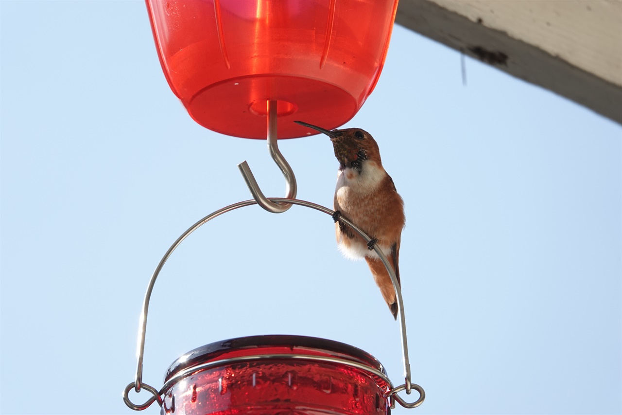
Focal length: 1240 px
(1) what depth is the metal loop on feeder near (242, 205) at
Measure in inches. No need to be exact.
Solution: around 16 inches
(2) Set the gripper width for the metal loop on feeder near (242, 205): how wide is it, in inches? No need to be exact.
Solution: around 3 inches
